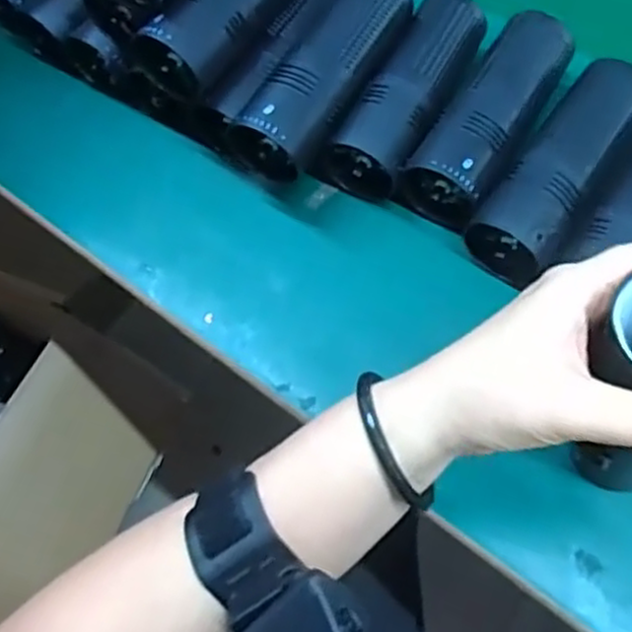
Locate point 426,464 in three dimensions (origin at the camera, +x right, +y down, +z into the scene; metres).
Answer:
(0.047, 0.059, 0.307)

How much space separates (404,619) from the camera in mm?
622

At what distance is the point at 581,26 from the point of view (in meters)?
1.829

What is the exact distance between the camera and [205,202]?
1.732ft

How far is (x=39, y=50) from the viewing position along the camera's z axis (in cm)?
56.5

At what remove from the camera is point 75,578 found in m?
0.335

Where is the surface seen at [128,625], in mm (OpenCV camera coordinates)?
(-71, 117, 311)

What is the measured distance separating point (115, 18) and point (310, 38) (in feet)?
0.455

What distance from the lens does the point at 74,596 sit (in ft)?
1.077

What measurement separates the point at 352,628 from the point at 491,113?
12.49 inches

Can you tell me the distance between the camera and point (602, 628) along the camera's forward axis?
1.216 ft

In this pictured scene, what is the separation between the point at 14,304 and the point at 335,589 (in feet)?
3.111

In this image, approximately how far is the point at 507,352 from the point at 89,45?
0.397m

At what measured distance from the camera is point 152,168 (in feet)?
1.827

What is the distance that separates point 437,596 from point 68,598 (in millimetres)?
782

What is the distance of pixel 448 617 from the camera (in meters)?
1.023

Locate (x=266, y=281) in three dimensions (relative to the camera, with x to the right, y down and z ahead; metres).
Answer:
(-0.031, -0.025, 0.481)

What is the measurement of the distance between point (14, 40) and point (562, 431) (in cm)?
53.5
